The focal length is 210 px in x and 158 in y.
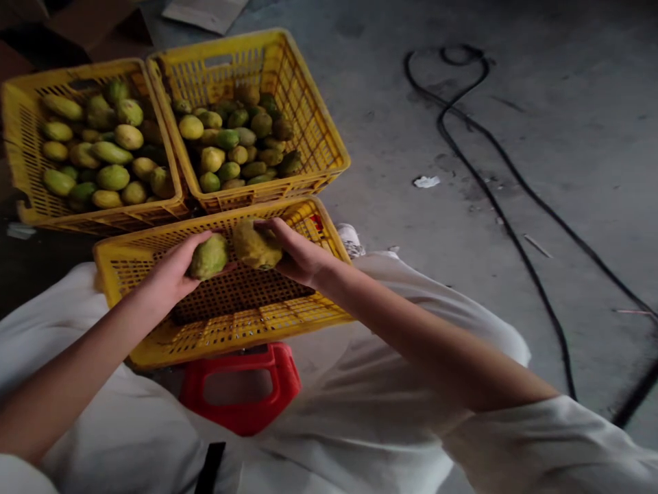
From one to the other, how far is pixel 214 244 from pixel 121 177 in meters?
0.40

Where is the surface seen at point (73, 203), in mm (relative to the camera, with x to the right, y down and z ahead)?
(-648, -160, 354)

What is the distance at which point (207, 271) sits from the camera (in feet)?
0.72

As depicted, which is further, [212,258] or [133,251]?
[133,251]

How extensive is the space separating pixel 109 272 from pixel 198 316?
1.093 feet

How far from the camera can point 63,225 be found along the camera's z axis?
0.952ft

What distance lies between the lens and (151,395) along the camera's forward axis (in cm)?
23.6

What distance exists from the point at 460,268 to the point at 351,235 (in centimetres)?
40.7

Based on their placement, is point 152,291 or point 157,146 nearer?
point 152,291

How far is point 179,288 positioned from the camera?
0.643 feet

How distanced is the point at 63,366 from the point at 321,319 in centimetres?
40.8

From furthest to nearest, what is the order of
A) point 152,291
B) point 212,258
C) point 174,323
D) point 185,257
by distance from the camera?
point 174,323, point 212,258, point 185,257, point 152,291

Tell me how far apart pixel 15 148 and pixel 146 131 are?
294mm

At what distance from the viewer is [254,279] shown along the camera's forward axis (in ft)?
2.07

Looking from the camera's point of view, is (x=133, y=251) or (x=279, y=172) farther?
(x=279, y=172)

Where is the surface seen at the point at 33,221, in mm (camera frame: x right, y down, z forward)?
(-592, -75, 245)

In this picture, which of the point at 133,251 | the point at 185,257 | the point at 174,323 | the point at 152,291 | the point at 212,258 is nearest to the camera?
the point at 152,291

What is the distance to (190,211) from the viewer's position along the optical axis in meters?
0.46

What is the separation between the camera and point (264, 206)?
1.419 feet

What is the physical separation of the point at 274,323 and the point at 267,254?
31.2cm

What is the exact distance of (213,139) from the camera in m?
0.49

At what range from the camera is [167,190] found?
0.39 meters

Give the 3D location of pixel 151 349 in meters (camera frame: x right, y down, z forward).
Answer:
(-0.368, 0.306, 0.360)
